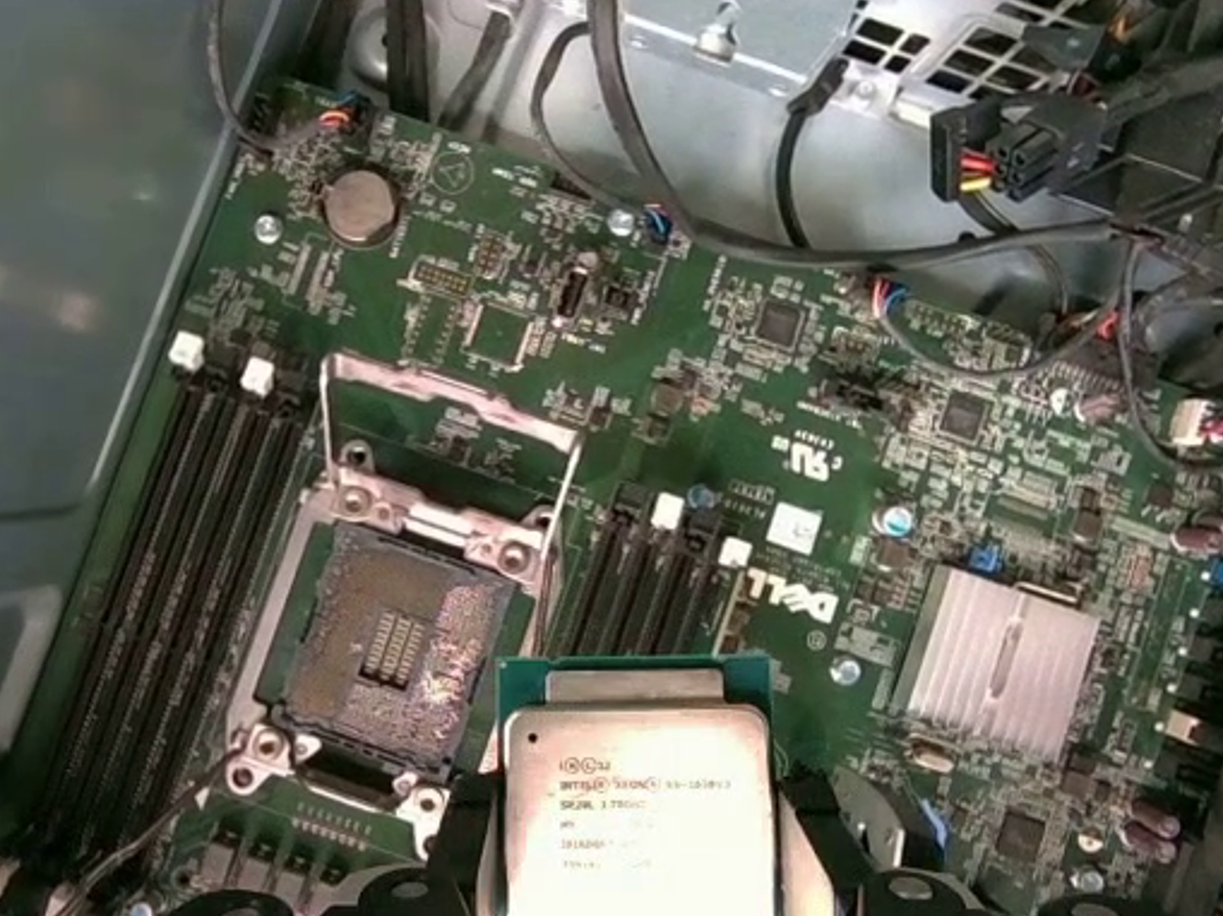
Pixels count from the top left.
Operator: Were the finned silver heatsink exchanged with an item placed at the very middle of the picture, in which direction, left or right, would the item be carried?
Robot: Right
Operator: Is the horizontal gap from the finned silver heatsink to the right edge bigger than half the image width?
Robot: No
